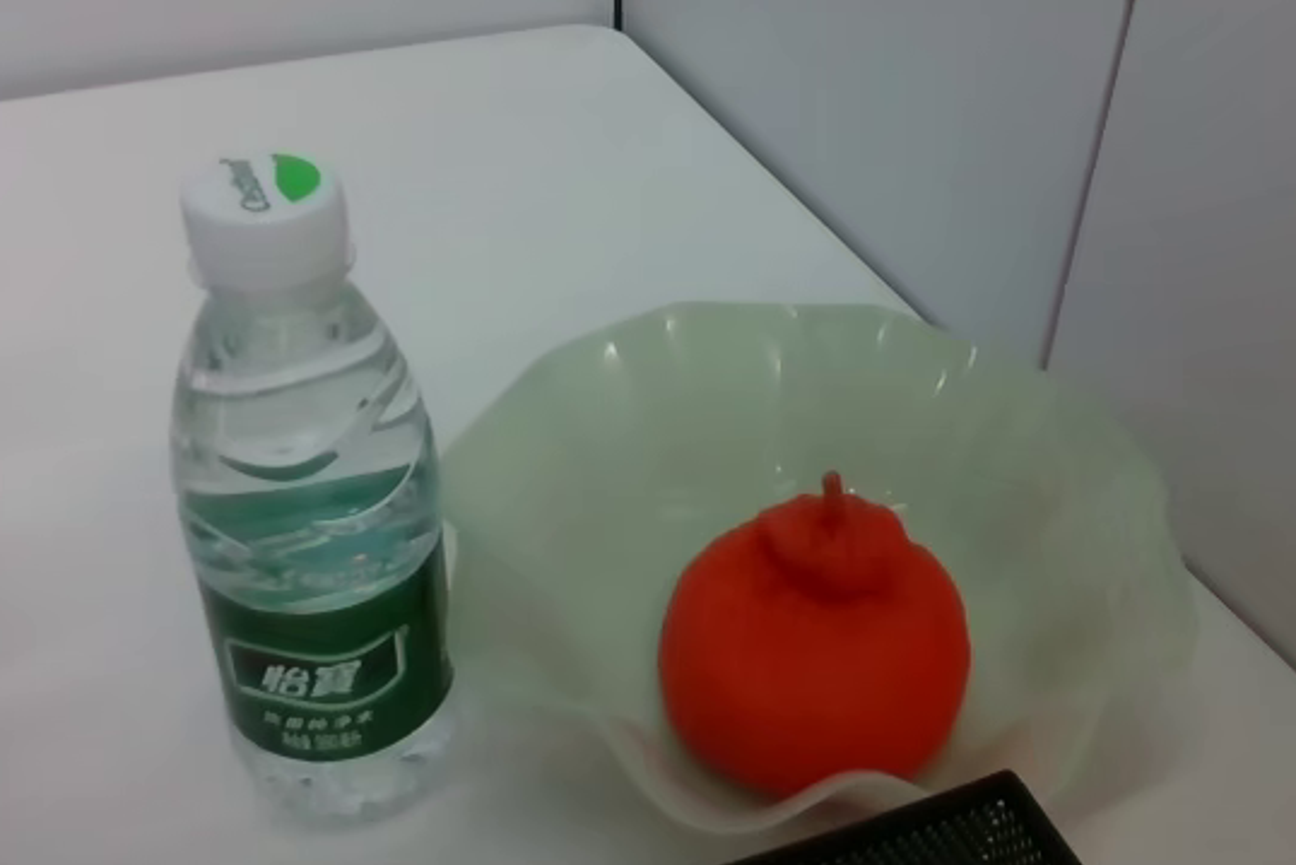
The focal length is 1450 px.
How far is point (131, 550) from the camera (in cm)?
47.0
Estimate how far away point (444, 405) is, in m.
0.540
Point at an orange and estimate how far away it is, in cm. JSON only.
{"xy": [820, 642], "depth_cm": 38.6}
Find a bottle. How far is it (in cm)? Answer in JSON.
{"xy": [311, 499], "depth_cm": 32.7}
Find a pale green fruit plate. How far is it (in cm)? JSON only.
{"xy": [1032, 459], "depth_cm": 47.1}
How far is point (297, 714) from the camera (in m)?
0.362
